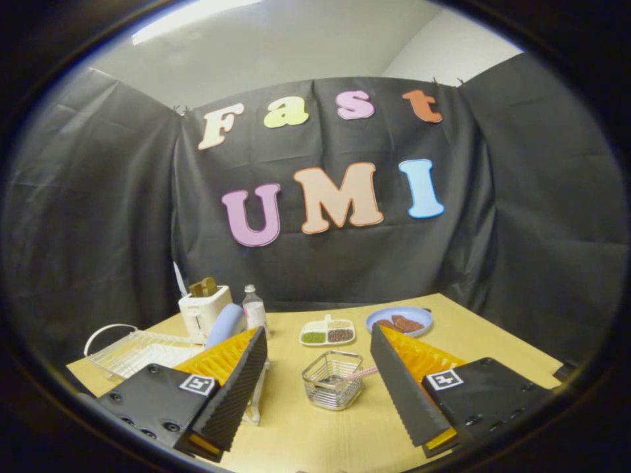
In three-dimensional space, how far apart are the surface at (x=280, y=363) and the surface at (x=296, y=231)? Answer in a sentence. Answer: The actual distance between the surface at (x=280, y=363) and the surface at (x=296, y=231) is close to 68.4 cm.
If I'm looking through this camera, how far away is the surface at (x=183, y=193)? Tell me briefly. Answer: The surface at (x=183, y=193) is at a depth of 103.8 cm.
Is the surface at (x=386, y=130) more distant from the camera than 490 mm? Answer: yes
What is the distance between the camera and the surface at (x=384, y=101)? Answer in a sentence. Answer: The surface at (x=384, y=101) lies at roughly 93.1 cm from the camera.
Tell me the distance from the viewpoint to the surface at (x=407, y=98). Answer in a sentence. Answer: Seen from the camera, the surface at (x=407, y=98) lies at a depth of 90.6 cm.
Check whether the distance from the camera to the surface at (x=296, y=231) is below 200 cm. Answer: yes
